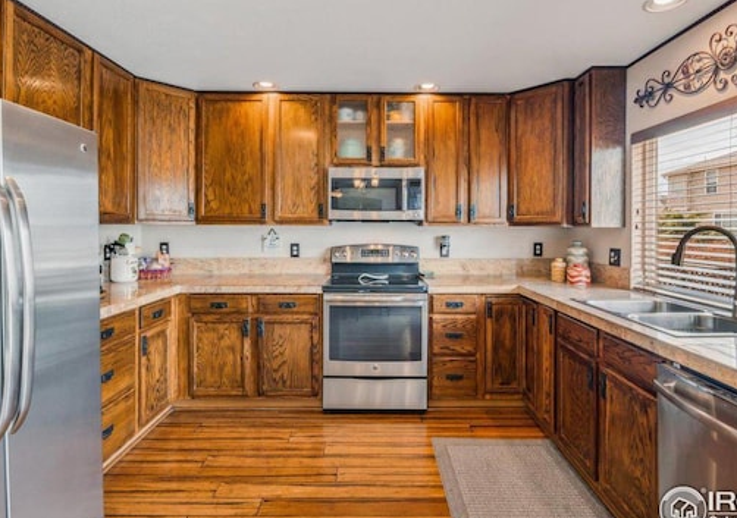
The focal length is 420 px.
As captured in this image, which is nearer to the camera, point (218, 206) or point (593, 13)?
point (593, 13)

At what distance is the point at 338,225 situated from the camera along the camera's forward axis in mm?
3578

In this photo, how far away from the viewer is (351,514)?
6.47 feet

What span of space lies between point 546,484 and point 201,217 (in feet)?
9.34

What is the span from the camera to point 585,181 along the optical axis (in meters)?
2.80

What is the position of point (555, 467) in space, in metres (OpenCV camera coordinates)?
(1.02, 1.14, 2.34)

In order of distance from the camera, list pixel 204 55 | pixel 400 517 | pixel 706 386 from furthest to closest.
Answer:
pixel 204 55 → pixel 400 517 → pixel 706 386

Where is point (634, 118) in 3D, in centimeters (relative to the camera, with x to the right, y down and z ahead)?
(167, -89, 262)

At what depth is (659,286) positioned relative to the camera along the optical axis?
2501mm

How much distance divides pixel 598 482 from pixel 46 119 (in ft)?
9.04

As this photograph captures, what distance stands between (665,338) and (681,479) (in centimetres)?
46

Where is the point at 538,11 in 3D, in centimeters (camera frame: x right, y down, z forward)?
(81, -119, 198)

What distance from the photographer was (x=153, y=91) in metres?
2.97

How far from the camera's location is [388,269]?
3.53 metres

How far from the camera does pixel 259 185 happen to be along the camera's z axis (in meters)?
3.22

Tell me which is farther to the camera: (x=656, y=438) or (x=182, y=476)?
(x=182, y=476)

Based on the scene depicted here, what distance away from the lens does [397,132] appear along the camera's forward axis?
3.28 metres

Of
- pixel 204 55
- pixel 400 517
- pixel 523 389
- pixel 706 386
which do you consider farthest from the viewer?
pixel 523 389

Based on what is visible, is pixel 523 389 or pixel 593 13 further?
pixel 523 389

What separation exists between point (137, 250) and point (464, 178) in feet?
8.55

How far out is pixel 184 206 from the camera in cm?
317

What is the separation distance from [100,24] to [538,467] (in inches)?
130

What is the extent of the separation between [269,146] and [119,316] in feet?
5.23
